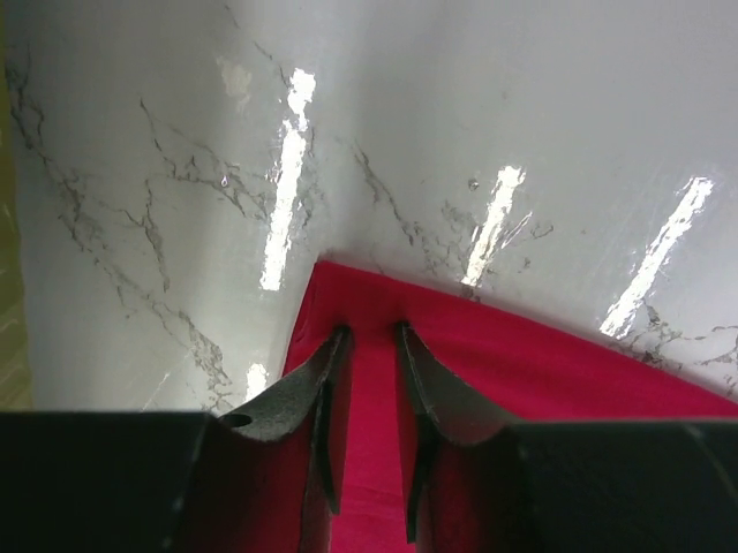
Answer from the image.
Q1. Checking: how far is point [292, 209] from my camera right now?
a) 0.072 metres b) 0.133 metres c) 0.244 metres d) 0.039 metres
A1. b) 0.133 metres

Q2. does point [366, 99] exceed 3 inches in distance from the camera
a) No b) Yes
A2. b) Yes

